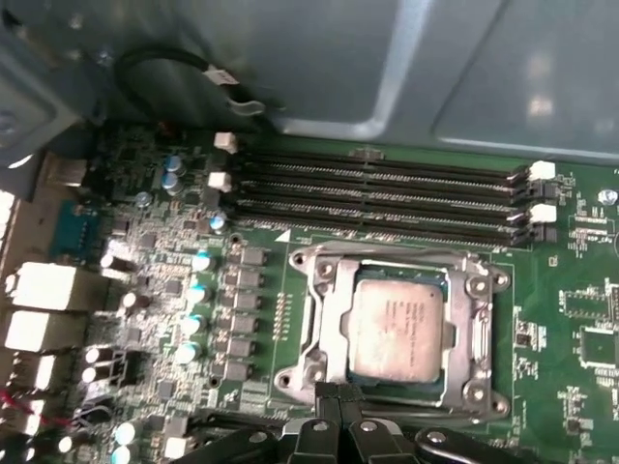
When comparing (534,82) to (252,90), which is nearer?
(534,82)

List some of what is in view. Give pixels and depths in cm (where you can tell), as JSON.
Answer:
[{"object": "big square window", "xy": [398, 329]}, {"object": "green circuit board", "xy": [571, 388], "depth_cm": 16.7}]

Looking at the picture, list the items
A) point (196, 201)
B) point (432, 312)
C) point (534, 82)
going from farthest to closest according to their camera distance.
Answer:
point (196, 201)
point (432, 312)
point (534, 82)

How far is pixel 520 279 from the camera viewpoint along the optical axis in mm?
178

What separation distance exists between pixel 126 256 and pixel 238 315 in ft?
0.211

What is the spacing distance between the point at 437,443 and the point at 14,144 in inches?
6.64

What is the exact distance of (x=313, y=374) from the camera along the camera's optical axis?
0.167 meters

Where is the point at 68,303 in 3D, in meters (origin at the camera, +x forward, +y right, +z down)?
(0.154, -0.098, 0.027)

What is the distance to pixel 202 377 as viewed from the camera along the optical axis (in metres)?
0.173

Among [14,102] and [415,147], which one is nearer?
[14,102]

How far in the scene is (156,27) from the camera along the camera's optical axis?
0.136 metres

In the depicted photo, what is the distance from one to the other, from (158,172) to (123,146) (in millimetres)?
25

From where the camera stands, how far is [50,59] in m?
0.129

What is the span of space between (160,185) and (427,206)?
5.26 inches

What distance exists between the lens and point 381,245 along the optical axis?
18.2 centimetres

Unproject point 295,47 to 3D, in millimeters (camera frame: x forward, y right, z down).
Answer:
(141, -5, -70)

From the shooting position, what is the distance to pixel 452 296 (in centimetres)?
17.0

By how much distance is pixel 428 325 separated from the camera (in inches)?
6.59
